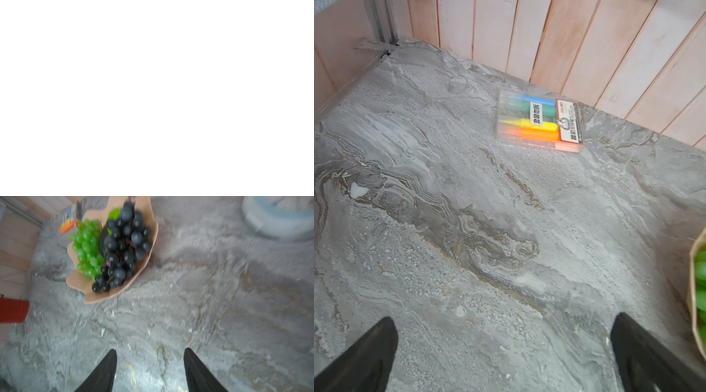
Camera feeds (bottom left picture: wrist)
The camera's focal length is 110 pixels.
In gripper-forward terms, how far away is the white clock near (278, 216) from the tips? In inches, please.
4.8 inches.
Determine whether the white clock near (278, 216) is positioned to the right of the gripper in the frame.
Yes.
